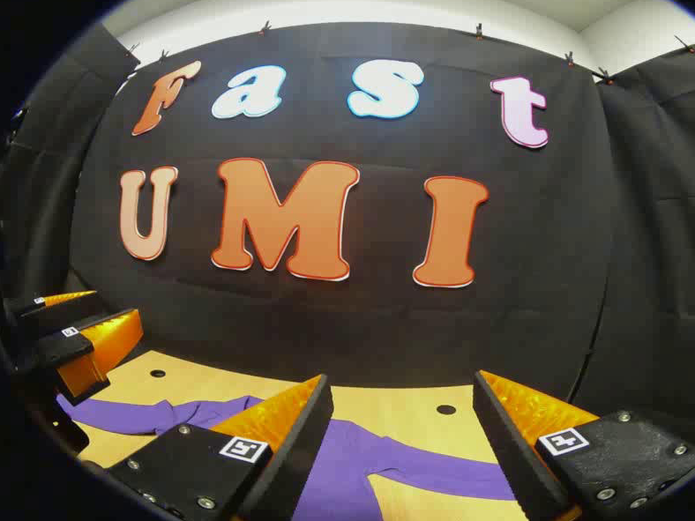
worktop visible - True.
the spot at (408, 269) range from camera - 26.1in.
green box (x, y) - No green box in this image.
